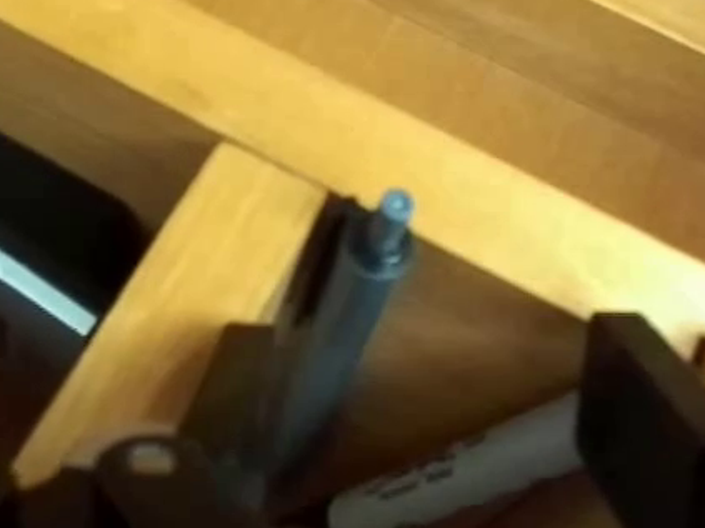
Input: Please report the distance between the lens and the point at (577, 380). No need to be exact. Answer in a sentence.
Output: Seen from the camera, the point at (577, 380) lies at a depth of 19 cm.
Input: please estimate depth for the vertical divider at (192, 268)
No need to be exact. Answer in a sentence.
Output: Along the camera's viewing axis, the vertical divider at (192, 268) is 17 cm out.
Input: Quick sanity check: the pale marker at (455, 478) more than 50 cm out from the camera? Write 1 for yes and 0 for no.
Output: 0
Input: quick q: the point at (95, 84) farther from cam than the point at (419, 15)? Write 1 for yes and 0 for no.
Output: 0
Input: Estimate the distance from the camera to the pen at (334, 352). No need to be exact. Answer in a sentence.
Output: The camera sees the pen at (334, 352) at a depth of 19 cm.
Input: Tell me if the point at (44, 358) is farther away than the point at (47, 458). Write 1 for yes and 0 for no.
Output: 1
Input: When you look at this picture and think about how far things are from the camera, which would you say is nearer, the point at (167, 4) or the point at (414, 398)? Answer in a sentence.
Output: Weighing the point at (167, 4) against the point at (414, 398) for camera distance, the nearer is the point at (167, 4).
